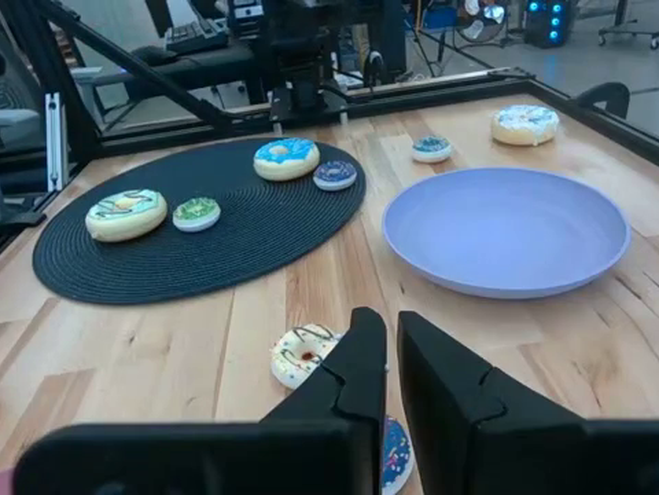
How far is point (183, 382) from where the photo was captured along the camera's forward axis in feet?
0.983

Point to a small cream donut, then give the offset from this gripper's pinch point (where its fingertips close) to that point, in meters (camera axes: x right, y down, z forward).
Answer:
(305, 354), offset (-0.030, 0.049, 0.179)

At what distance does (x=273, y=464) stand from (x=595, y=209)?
1.344 ft

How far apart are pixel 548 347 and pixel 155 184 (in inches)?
19.93

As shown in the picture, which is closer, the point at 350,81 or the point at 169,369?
the point at 169,369

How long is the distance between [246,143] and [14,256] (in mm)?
335

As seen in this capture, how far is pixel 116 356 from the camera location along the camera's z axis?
331mm

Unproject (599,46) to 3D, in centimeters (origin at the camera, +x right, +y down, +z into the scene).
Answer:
(228.5, -170.4, 368.3)

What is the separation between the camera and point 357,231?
0.433 meters

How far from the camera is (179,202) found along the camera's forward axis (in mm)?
539

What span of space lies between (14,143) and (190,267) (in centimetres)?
54.6

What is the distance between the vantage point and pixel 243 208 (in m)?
0.501

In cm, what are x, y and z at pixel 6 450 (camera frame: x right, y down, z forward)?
(-19.5, 12.2, 27.4)

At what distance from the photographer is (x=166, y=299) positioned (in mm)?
381

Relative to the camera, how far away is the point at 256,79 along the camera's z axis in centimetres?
107.0

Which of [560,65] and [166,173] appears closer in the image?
[166,173]

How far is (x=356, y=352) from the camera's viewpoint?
8.1 cm
